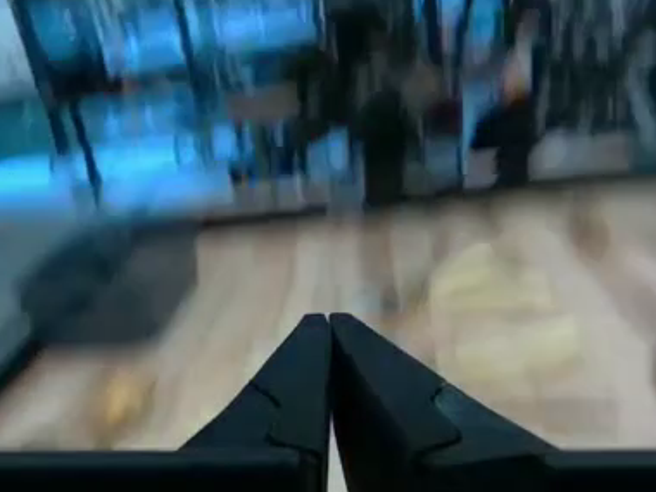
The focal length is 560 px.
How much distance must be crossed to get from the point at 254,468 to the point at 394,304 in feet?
1.707

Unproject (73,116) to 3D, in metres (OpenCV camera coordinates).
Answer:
(-1.691, -0.859, 3.551)

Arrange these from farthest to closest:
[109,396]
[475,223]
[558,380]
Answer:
[475,223], [109,396], [558,380]

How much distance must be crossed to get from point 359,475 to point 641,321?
461mm

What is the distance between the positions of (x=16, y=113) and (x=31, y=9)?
75.0 cm

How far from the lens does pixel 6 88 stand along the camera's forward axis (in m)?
3.649

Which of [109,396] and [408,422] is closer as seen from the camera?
[408,422]

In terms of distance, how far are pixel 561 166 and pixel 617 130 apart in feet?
0.260

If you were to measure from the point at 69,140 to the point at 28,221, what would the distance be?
72.0cm

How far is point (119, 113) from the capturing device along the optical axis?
11.434ft

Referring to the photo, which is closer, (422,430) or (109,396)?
(422,430)

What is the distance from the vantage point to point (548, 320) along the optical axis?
0.491m

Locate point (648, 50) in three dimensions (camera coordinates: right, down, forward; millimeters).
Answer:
(385, -236, 709)

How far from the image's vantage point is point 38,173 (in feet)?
12.587

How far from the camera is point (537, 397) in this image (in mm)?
403

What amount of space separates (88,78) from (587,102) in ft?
11.095

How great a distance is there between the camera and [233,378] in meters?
0.467

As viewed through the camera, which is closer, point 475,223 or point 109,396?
point 109,396

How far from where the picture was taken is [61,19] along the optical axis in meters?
3.332

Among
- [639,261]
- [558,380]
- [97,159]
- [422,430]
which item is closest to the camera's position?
[422,430]

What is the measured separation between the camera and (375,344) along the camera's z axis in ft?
0.297

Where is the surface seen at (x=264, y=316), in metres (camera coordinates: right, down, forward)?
(-0.064, 0.071, 0.558)

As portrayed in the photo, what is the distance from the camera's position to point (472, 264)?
0.606 metres
